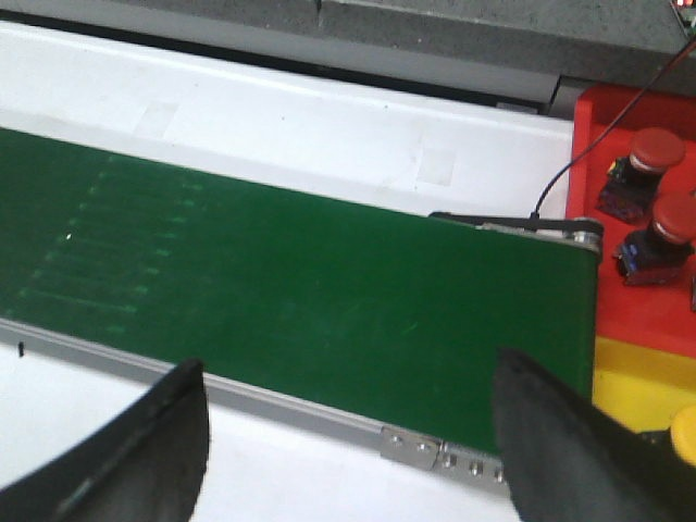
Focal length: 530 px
What's the spacing between the jaw tips and the red cap at (658, 147)?
Answer:
36.4 centimetres
How far forward, along the gripper's axis, is the red plastic tray at (646, 315) from the tips of the jaws?
Answer:
25.9 centimetres
To center the gripper on the red plastic tray at (646, 315), go left or right?
Answer:
right
